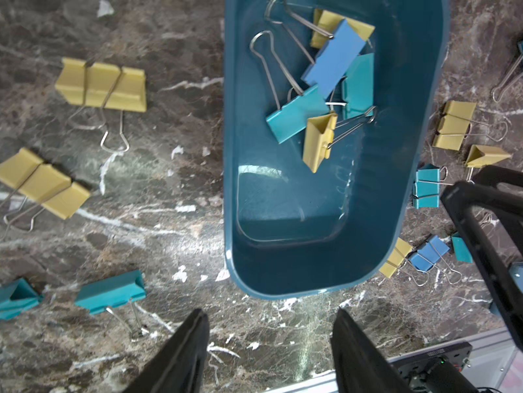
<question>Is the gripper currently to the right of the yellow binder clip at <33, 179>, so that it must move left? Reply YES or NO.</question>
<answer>YES</answer>
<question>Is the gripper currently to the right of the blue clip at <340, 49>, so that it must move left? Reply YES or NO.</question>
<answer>NO</answer>
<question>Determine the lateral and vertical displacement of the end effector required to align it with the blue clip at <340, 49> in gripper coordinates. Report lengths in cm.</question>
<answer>right 6.0 cm, up 10.7 cm</answer>
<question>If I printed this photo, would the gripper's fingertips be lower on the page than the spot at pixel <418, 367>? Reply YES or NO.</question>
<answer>NO</answer>
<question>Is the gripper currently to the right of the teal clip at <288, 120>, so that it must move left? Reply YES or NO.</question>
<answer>NO</answer>
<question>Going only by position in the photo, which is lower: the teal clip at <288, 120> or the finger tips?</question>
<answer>the finger tips</answer>
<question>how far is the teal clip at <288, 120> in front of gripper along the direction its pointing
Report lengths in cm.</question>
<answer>13.9 cm</answer>
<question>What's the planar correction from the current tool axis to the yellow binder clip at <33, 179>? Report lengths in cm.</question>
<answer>left 17.2 cm, up 2.6 cm</answer>
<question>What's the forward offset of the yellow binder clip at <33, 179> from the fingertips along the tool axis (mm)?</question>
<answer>86 mm</answer>
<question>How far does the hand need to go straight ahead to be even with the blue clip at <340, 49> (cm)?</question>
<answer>15.3 cm</answer>
